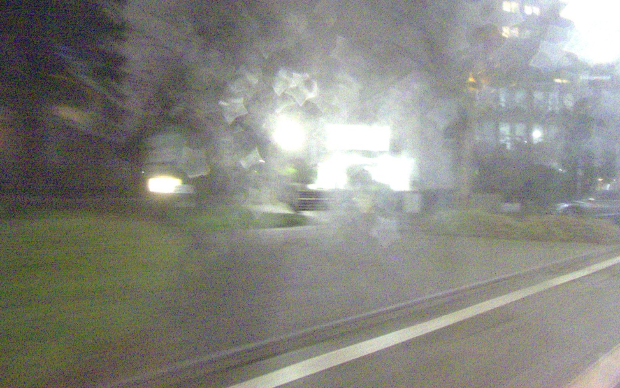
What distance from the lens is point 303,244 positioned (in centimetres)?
943

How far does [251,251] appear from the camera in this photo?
8731 mm

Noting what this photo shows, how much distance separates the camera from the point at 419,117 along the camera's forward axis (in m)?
35.3

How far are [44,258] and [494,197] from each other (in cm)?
2156

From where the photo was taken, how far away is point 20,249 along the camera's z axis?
439cm

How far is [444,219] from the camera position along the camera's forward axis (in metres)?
12.3

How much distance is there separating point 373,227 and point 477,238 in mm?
3180

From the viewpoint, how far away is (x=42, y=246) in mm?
4545

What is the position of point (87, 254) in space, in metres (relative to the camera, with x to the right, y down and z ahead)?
(-2.39, 0.63, 4.57)

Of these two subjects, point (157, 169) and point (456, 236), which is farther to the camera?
point (157, 169)

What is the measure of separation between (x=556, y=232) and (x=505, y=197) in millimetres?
12287

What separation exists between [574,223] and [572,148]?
87.9ft

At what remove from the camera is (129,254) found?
5329 mm

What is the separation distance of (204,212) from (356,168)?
49.9 feet

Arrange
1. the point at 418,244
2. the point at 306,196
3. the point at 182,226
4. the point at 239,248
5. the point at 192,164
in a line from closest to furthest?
the point at 239,248 → the point at 418,244 → the point at 182,226 → the point at 192,164 → the point at 306,196

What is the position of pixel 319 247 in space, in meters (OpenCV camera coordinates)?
(0.22, 1.15, 9.16)

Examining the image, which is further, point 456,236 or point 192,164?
point 192,164

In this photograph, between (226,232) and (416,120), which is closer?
(226,232)

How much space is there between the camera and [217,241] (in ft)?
32.2

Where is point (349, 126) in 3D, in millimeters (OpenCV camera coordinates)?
(4595, -7557, 47024)

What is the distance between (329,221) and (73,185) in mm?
9571

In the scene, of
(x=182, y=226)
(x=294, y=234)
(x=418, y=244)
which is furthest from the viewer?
(x=182, y=226)

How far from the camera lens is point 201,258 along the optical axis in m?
8.01
